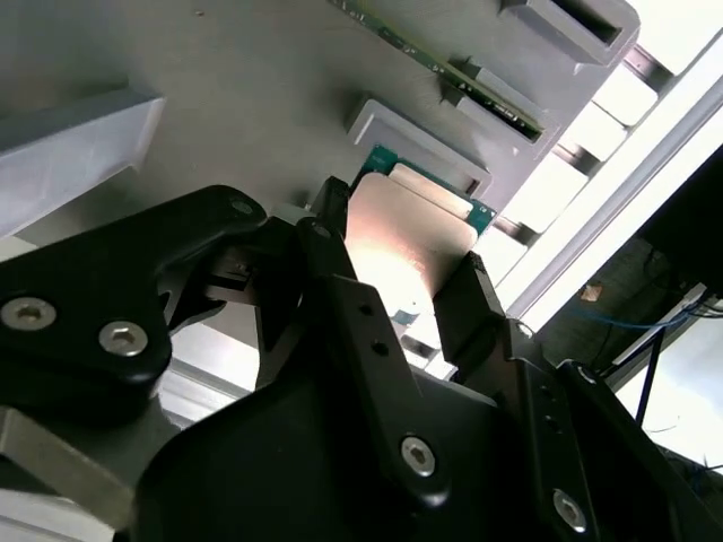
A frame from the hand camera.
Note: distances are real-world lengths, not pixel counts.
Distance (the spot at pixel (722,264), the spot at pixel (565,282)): 0.892 meters
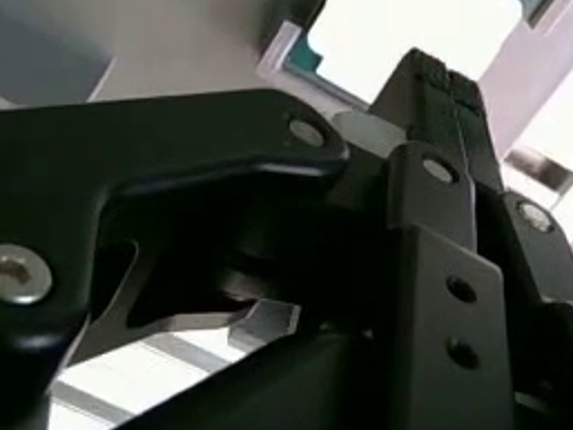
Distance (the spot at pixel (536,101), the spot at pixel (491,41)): 0.033 meters
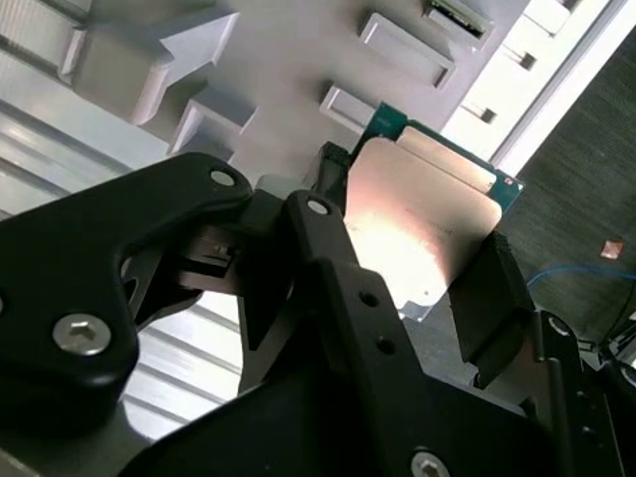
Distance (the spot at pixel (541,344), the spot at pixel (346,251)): 0.044 meters
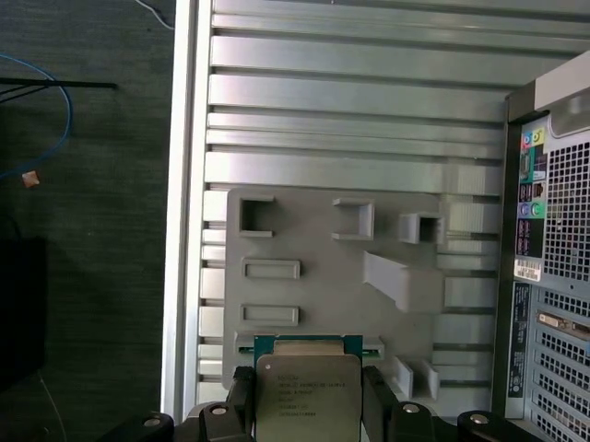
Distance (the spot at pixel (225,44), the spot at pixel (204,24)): 0.030 meters
